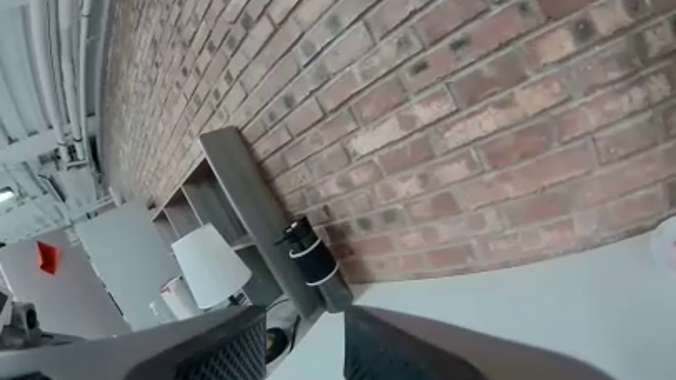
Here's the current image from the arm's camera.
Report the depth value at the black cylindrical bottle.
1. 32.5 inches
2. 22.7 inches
2

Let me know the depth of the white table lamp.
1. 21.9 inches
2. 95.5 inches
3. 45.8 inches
1

